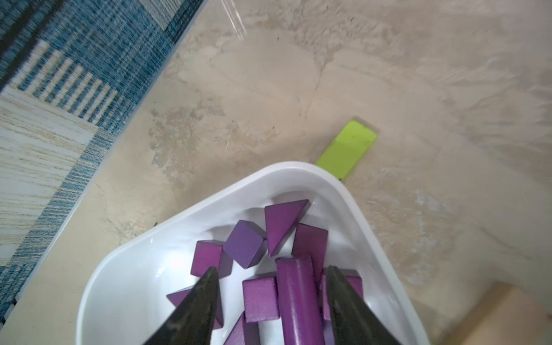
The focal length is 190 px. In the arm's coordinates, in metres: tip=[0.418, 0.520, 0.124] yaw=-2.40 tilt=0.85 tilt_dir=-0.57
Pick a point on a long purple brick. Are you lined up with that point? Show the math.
Long purple brick: pixel (299, 295)
Going straight down, the gripper lands at: (297, 268)
Offset right in the image ≈ 0.001 m
Offset up in the image ≈ -0.018 m
Image right, in the arm's axes = (cos(yaw), sin(yaw)) = (cos(-2.40), sin(-2.40)) = (-0.737, -0.675)
Image up, in the arm's axes = (-sin(yaw), cos(yaw)) = (0.675, -0.737)
Move = offset right × image right + offset up × image up = 0.001 × (-0.737, -0.675) + (-0.018) × (0.675, -0.737) = (-0.013, 0.013) m
Goal = tip + move = (0.418, 0.520) + (-0.013, 0.013) = (0.405, 0.533) m
Distance to move = √((-0.013)² + 0.013²) = 0.018 m
Lined up (within 0.02 m)? 0.018 < 0.02, so yes
